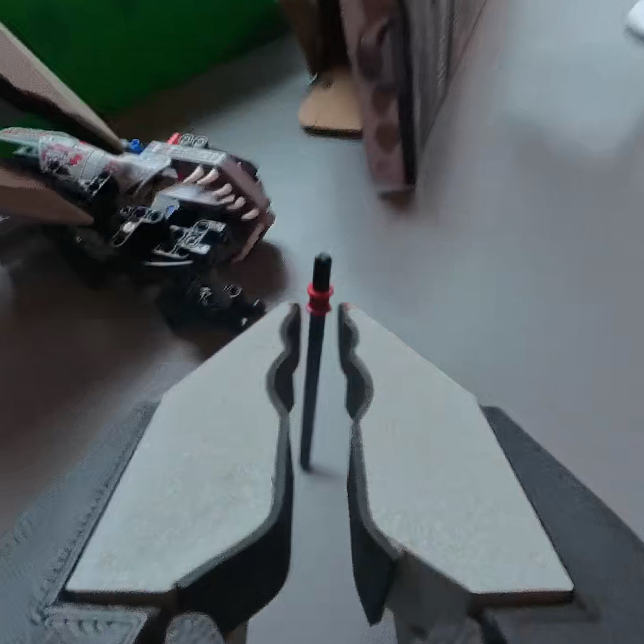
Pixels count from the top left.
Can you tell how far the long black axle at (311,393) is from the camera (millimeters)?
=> 182 millimeters
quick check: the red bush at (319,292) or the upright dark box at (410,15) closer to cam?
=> The red bush
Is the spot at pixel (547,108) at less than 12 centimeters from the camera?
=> Nope
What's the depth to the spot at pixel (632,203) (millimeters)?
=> 249 millimeters
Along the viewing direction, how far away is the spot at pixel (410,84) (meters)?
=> 0.238 meters
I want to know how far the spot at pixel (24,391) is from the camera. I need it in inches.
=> 9.5 inches
